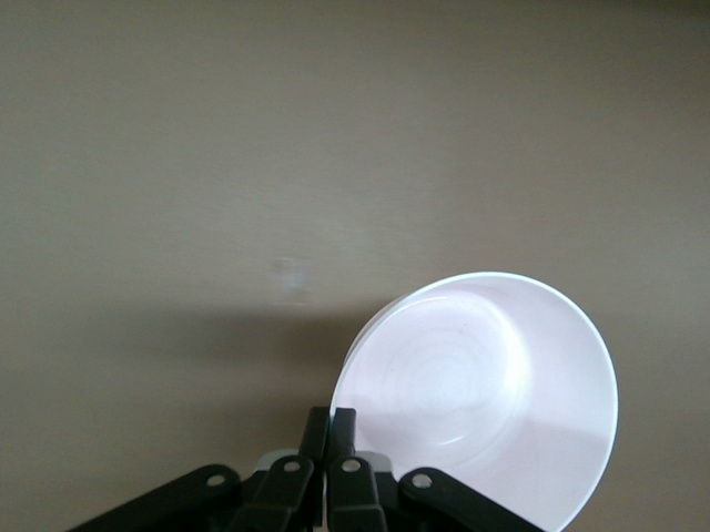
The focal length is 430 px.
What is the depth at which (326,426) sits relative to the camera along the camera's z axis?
0.476 ft

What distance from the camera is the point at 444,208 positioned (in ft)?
0.938

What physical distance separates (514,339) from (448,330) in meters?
0.031

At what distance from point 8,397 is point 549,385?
30.8cm

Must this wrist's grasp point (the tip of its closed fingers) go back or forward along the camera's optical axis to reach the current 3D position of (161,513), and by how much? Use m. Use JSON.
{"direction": "back", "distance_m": 0.068}

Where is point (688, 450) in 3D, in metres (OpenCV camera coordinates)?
(0.236, 0.128, 0.305)

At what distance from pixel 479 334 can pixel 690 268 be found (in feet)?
0.672

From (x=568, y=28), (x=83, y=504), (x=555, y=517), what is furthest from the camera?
(x=568, y=28)

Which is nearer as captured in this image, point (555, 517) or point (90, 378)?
point (555, 517)

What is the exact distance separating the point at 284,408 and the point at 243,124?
18.4cm

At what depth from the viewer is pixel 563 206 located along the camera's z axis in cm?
29.4

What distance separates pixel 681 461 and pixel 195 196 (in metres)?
0.381

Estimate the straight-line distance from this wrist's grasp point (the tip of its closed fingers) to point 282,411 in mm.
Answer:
122

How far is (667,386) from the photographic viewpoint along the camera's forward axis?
11.92 inches

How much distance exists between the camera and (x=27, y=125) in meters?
0.260

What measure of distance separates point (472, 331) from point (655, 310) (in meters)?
0.181

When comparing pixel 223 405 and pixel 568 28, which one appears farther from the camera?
pixel 568 28

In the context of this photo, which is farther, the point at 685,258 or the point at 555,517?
the point at 685,258

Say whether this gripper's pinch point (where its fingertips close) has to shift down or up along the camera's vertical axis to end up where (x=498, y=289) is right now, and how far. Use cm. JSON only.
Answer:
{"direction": "up", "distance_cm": 5.4}

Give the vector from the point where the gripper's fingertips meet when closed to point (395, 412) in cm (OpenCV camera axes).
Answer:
(2.8, 0.7, 4.4)

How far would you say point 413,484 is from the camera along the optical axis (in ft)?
0.353

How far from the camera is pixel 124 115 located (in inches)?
10.45

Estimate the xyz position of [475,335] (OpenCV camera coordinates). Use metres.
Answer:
(0.057, 0.031, 0.208)

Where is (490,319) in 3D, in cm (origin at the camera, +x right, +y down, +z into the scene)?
(6.3, 2.3, 20.6)

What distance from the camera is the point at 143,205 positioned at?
0.267 m

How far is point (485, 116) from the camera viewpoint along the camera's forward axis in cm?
28.8

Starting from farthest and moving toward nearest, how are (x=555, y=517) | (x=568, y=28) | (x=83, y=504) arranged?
(x=568, y=28) → (x=83, y=504) → (x=555, y=517)
